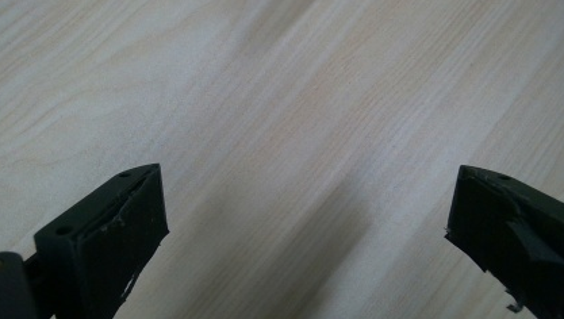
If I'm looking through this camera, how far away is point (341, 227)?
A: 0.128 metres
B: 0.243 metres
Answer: A
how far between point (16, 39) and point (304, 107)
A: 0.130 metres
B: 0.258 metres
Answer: A
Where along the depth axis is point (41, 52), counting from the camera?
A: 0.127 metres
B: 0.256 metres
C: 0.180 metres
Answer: A
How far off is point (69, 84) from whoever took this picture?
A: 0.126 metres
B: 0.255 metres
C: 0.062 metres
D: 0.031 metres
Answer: A
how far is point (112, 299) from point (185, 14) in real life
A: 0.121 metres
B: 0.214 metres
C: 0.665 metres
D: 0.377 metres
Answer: A
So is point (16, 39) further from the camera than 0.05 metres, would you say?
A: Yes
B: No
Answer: A
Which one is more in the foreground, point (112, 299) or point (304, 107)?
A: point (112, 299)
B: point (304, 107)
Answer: A
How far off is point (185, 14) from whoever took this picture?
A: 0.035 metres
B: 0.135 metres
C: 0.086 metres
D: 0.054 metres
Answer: B
